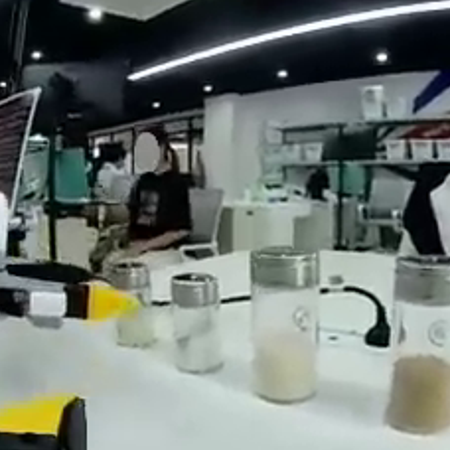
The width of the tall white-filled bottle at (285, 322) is 52 millimetres.
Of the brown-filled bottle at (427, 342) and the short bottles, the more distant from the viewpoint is the short bottles.
